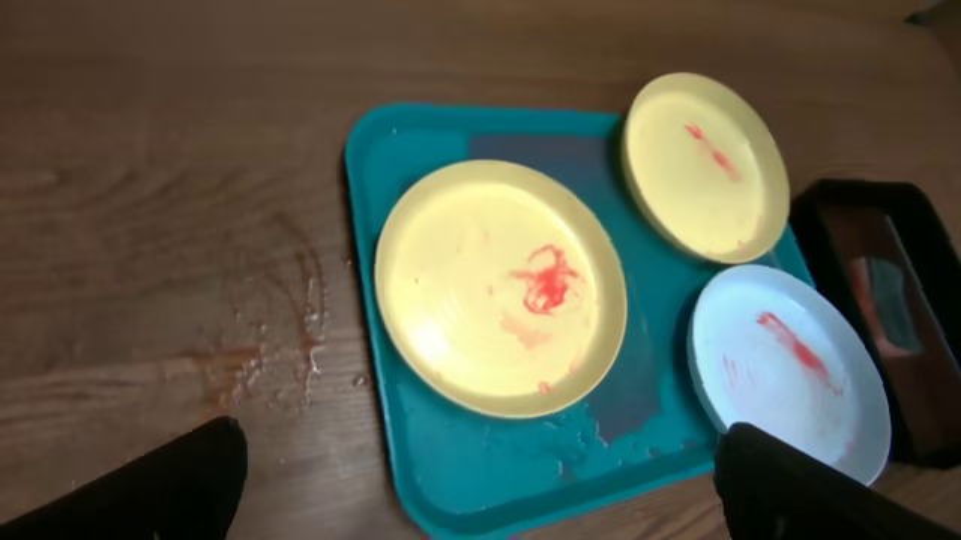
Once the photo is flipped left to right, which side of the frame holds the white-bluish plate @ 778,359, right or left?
left

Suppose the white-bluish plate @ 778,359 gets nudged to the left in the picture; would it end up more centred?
yes

